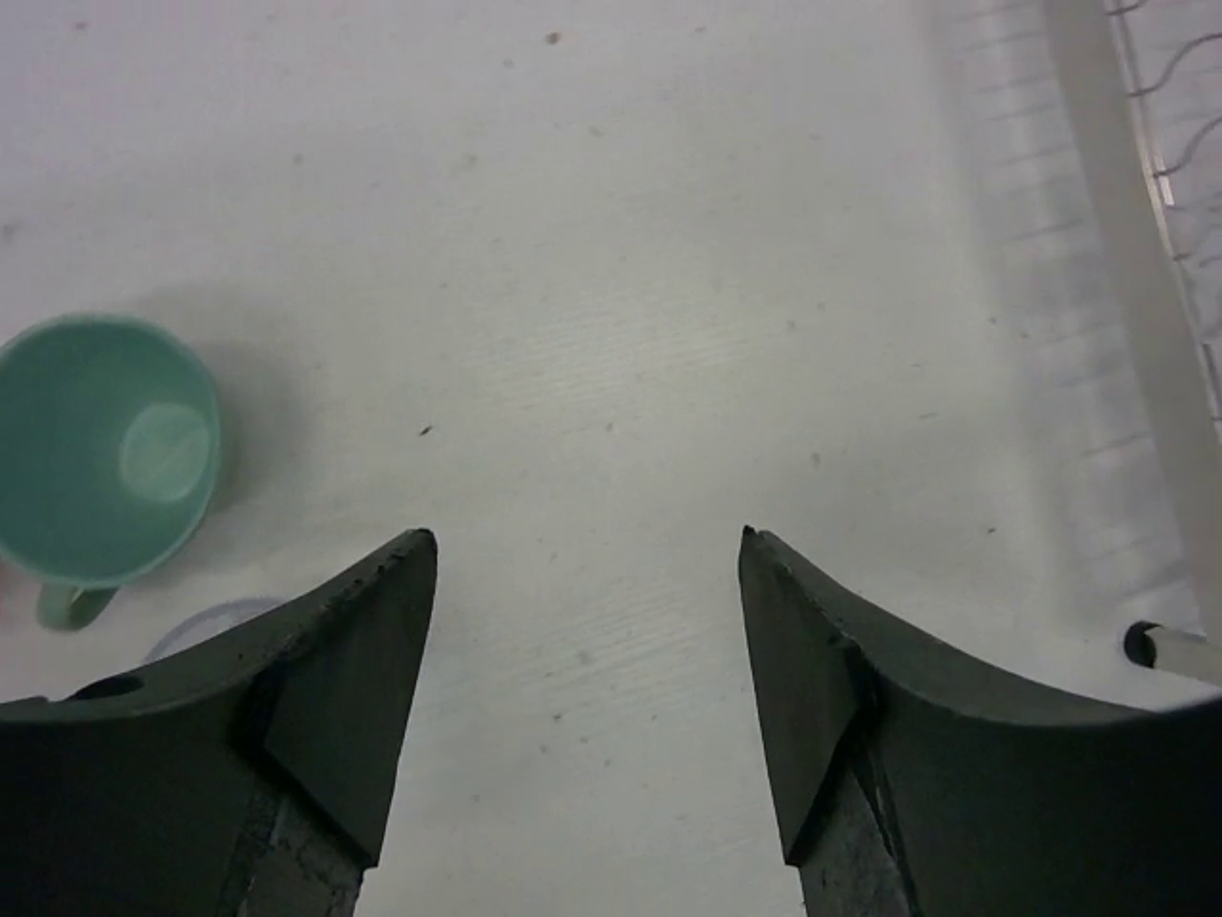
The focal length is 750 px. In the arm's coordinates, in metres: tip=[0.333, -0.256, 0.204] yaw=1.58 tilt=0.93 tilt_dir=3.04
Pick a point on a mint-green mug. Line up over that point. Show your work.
Mint-green mug: pixel (107, 402)
Spot straight below the gripper: (535, 553)
Offset right in the image: about -0.173 m
Offset up in the image: about 0.063 m
Image right, in the arm's axes = (cos(yaw), sin(yaw)) = (cos(1.58), sin(1.58)) = (-0.009, 1.000)
Image up, in the arm's axes = (-sin(yaw), cos(yaw)) = (-1.000, -0.009)
Move = offset right * image right + offset up * image up = -0.173 * (-0.009, 1.000) + 0.063 * (-1.000, -0.009) = (-0.061, -0.174) m
Goal = tip + move = (0.333, -0.256) + (-0.061, -0.174) = (0.272, -0.430) m
Length of the move = sqrt((-0.061)^2 + (-0.174)^2) = 0.184 m
Lined up to begin with (within 0.02 m)? 0.184 >= 0.02, so no
